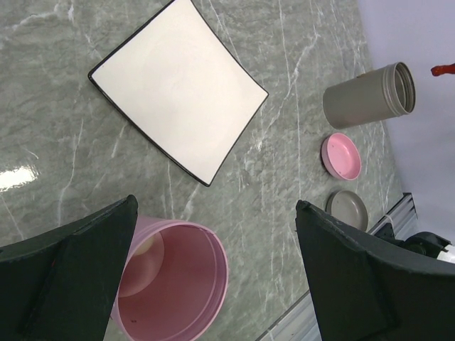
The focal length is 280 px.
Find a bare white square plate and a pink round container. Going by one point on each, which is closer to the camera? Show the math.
Bare white square plate: at (171, 78), depth ≈ 40.6 cm
Pink round container: at (340, 154), depth ≈ 65.6 cm
Compare the depths: 40.6 < 65.6
Closer: bare white square plate
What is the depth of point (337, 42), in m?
0.707
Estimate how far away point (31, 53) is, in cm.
31.5
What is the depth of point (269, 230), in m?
0.513
